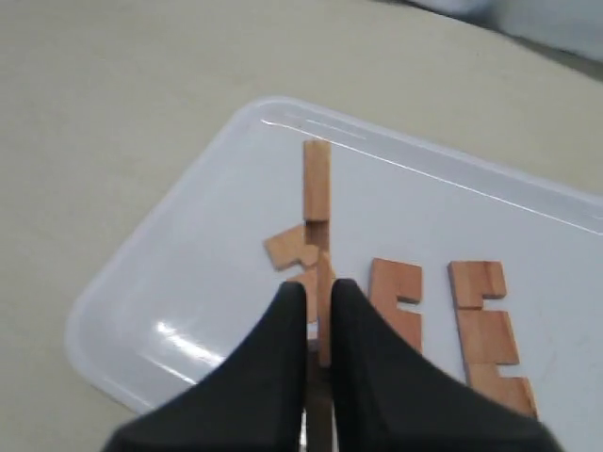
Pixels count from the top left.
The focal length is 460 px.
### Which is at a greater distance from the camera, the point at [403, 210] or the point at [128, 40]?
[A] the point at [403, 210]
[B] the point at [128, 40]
B

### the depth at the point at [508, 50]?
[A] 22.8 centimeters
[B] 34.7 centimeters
B

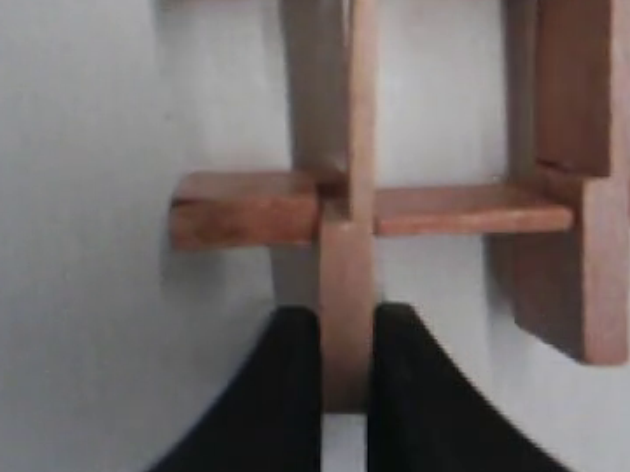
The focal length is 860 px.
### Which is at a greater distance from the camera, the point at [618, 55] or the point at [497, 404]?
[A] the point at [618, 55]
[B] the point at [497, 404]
B

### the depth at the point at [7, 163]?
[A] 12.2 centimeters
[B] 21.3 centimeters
A

